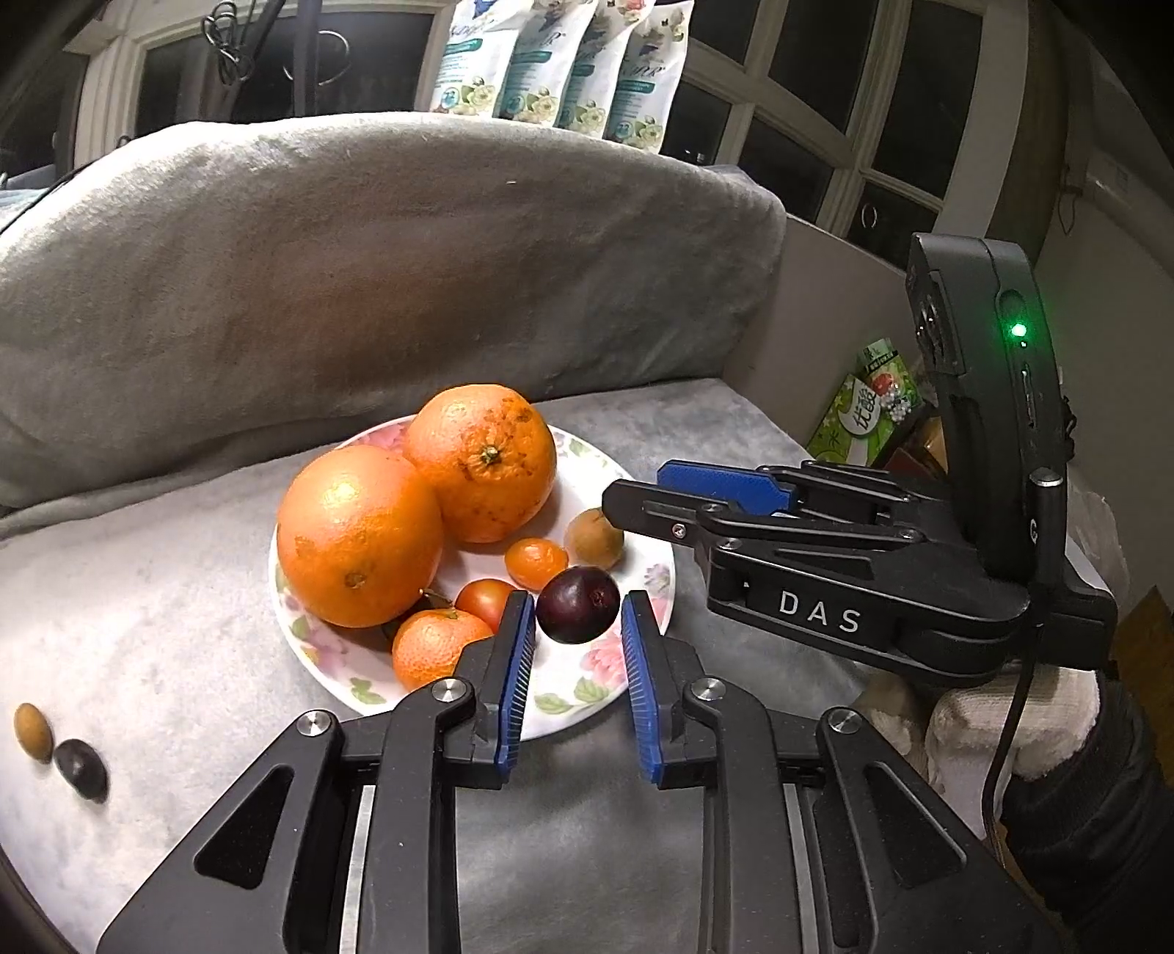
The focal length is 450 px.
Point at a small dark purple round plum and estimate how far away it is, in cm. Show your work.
Pixel: (580, 601)
Opposite edges: (548, 635), (608, 574)
Size in the image = √((608 − 548)² + (635 − 574)²) = 86 px
True size ≈ 2.3 cm
Depth = focal length × true size ÷ size in the image = 450 × 2.3 ÷ 86 = 12.0 cm
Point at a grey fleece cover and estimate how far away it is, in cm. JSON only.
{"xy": [221, 299], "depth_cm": 15.1}
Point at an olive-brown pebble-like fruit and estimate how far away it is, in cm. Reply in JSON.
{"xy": [593, 541], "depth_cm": 17.7}
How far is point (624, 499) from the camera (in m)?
0.164
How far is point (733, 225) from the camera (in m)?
0.302
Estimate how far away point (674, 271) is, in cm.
30.8
